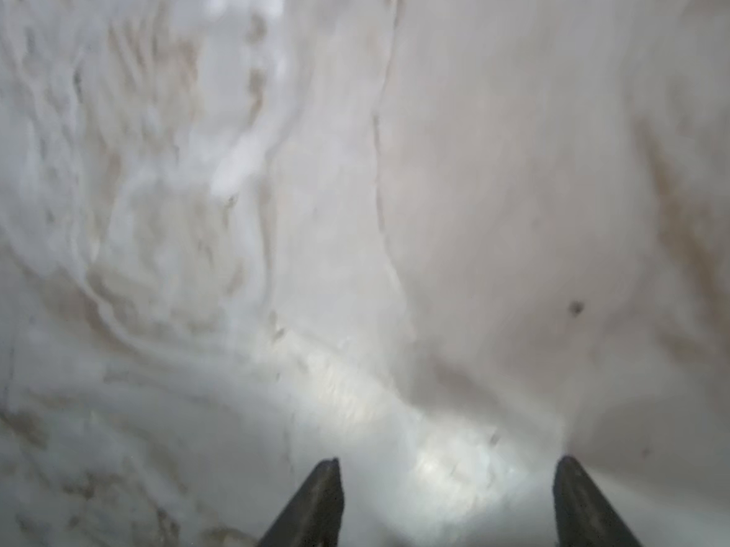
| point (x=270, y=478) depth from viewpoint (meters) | 0.140 |
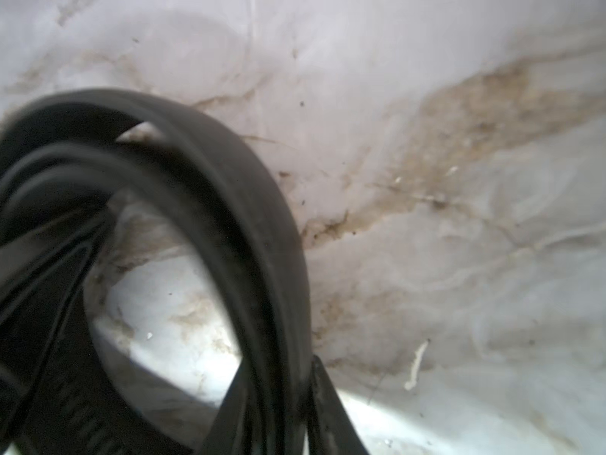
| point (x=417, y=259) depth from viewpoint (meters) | 0.082 |
